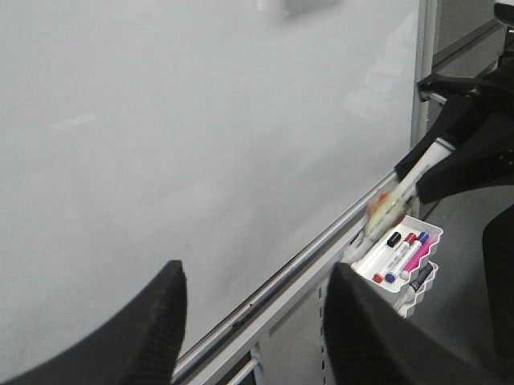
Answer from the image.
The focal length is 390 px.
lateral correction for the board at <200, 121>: left
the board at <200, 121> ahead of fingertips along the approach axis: 23 cm
